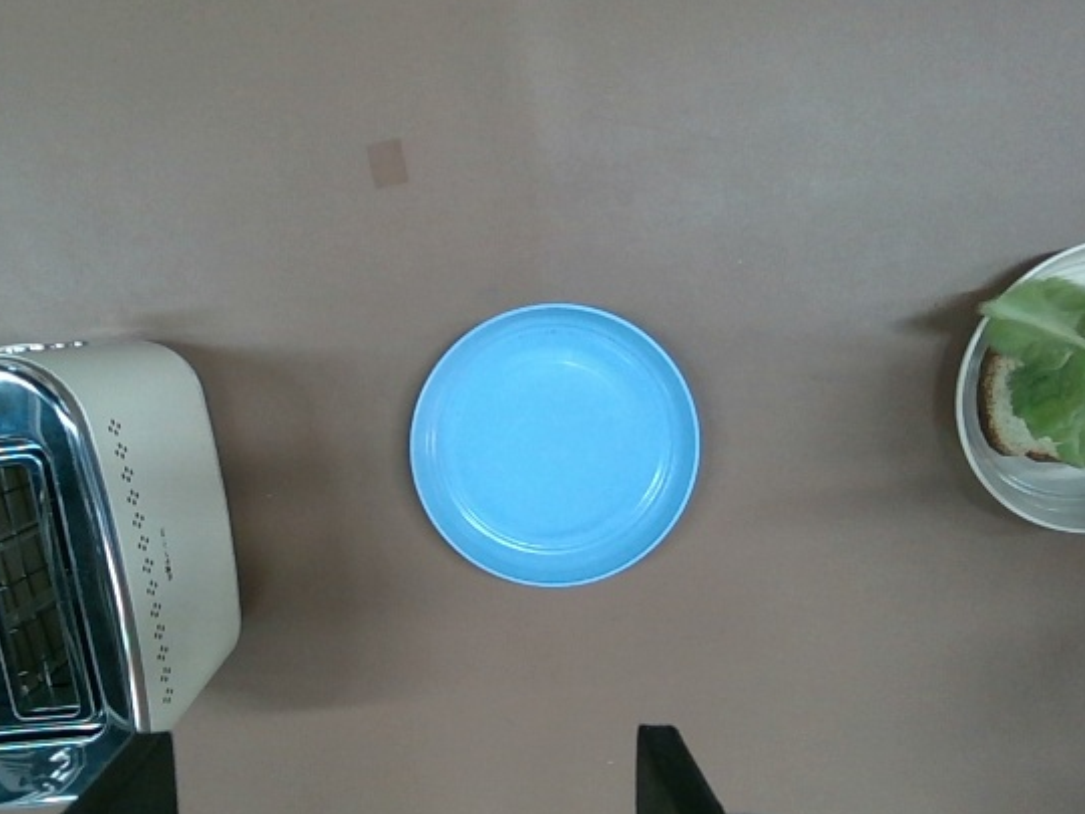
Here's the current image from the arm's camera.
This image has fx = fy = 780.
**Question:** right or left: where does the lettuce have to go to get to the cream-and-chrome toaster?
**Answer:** Left.

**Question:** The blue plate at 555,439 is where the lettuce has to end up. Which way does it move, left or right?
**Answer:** Left.

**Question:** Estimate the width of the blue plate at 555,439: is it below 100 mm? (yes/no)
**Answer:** No.

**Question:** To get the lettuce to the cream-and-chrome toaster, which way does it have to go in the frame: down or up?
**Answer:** Down.

